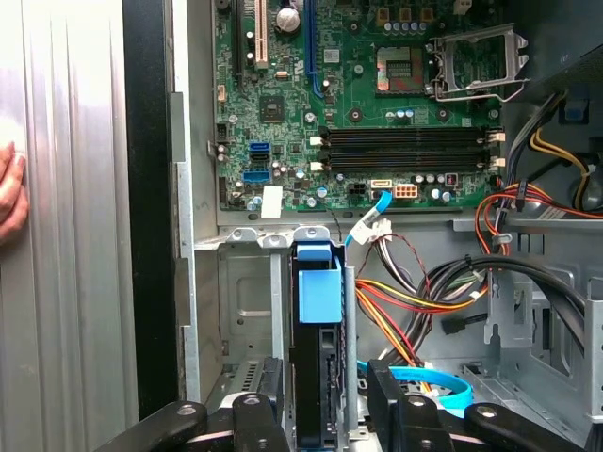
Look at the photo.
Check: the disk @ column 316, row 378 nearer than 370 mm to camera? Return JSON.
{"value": true}
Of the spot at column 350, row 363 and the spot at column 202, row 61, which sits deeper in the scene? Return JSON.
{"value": "spot at column 202, row 61"}
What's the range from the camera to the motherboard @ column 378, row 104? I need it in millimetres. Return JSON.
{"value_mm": 316}
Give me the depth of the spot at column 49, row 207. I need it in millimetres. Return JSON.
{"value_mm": 342}
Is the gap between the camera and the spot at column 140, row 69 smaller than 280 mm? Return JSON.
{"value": true}
